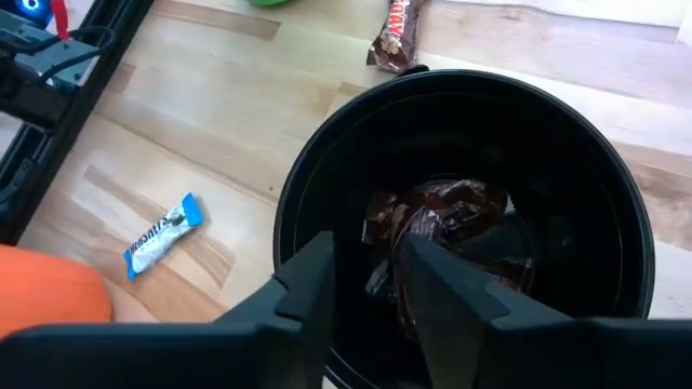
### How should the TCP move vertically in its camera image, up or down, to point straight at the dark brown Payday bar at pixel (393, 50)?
up

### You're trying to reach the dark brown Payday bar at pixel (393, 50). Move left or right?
right

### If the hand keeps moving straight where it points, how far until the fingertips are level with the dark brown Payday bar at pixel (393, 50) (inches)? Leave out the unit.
8.3

